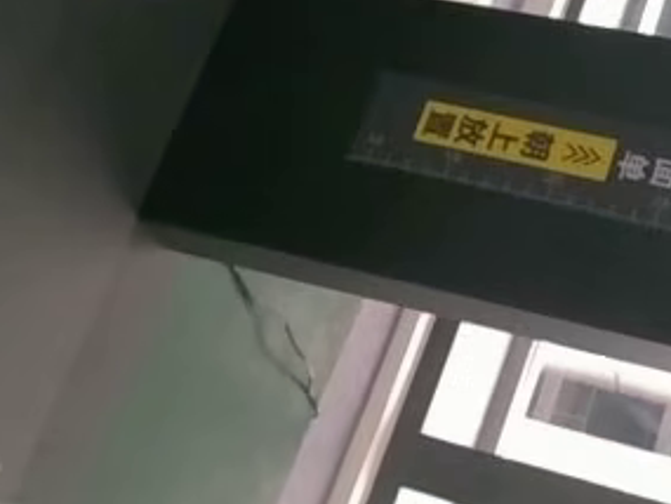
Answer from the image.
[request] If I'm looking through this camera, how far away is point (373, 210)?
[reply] Approx. 456 millimeters
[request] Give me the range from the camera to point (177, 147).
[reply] Approx. 505 millimeters
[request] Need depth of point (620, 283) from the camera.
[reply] Approx. 404 millimeters
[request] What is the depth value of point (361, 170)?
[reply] Approx. 466 millimeters
